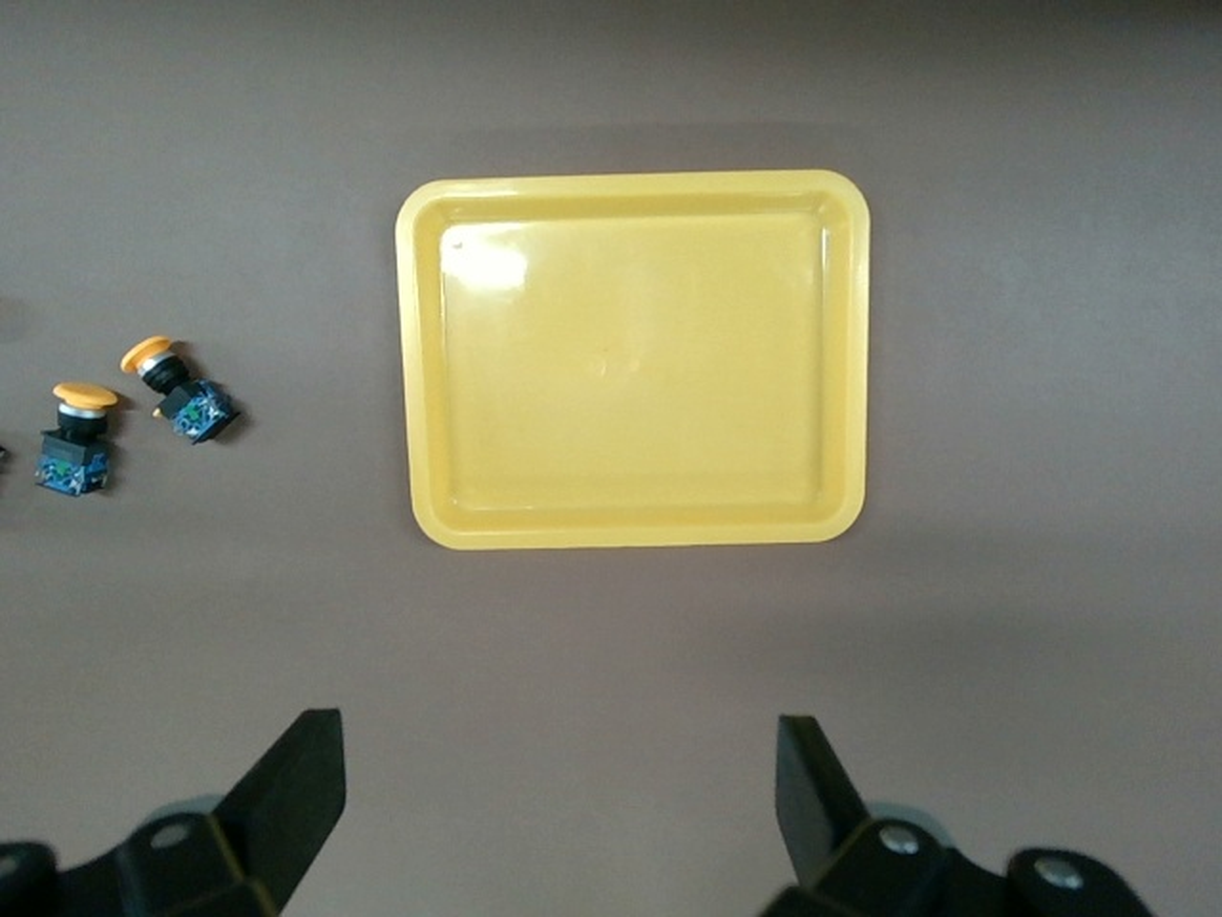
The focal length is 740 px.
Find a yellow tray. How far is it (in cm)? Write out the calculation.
Location: (636, 360)
Edge pixels: (404, 366), (868, 354)
Size in pixels = √((868 - 404)² + (366 - 354)²) = 464 px
Actual size ≈ 33.8 cm
Depth = focal length × actual size / size in pixels = 740 × 33.8 / 464 = 53.9 cm
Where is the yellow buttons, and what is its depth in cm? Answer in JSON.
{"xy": [75, 434], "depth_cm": 54.4}
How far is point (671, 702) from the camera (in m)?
0.591
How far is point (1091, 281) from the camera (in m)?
0.545
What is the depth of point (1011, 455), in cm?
56.3
